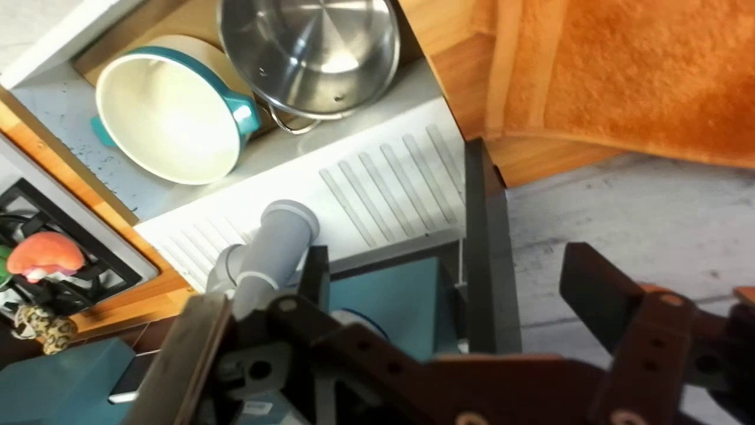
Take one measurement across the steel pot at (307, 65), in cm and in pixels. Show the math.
Physical size ≈ 12.3 cm
Edges: (235, 67), (397, 67)
Size in the image = 397 - 235 = 162 px
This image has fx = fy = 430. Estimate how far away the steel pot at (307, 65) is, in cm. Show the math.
Depth = focal length · physical size / size in the image = 430 · 12.3 / 162 = 32.6 cm
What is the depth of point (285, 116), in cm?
38.9
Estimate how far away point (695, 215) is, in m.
0.246
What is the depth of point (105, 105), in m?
0.367
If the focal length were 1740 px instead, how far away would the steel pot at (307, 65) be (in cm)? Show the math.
Depth = focal length · physical size / size in the image = 1740 · 12.3 / 162 = 132.1 cm
